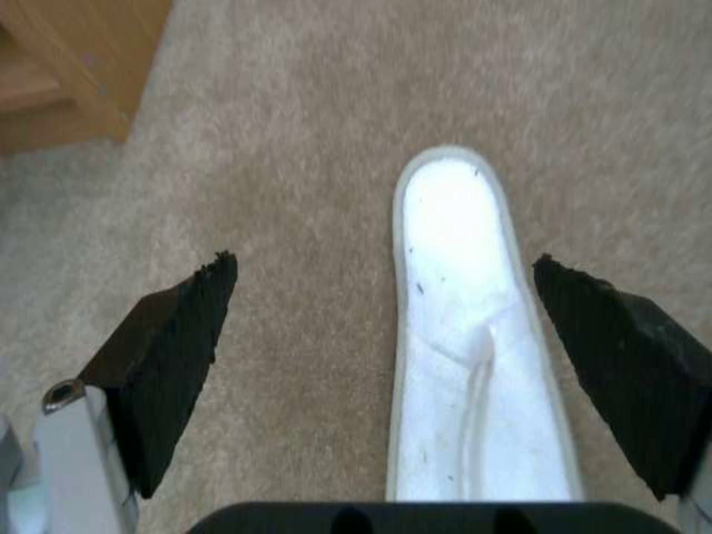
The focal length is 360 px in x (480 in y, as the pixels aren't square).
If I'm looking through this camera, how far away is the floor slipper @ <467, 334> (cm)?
Roughly 23.2 cm.
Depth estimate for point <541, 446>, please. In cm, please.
Point <541, 446> sits about 20.7 cm away.
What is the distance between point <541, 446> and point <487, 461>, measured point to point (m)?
The distance is about 0.034 m.
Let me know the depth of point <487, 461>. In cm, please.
It's about 20.1 cm away.
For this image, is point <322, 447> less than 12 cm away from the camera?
No
